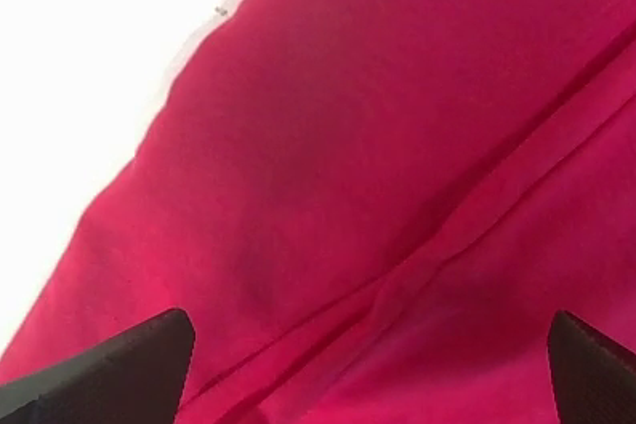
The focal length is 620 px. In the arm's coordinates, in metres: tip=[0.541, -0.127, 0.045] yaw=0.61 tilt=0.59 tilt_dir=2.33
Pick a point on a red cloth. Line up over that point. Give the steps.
Red cloth: at (507, 95)
Going straight down, the gripper lands at: (373, 296)
Offset right in the picture ≈ 0.032 m
Offset up in the picture ≈ 0.052 m
Picture right, in the arm's axes = (cos(yaw), sin(yaw)) = (cos(0.61), sin(0.61)) = (0.820, 0.573)
Picture up, in the arm's axes = (-sin(yaw), cos(yaw)) = (-0.573, 0.820)
Move = offset right · picture right + offset up · picture up = 0.032 · (0.820, 0.573) + 0.052 · (-0.573, 0.820) = (-0.004, 0.061) m
New position = tip + move = (0.541, -0.127) + (-0.004, 0.061) = (0.537, -0.066) m
Distance to move = √((-0.004)² + 0.061²) = 0.061 m
Lined up before moving (within 0.02 m)? 0.061 ≥ 0.02, so no
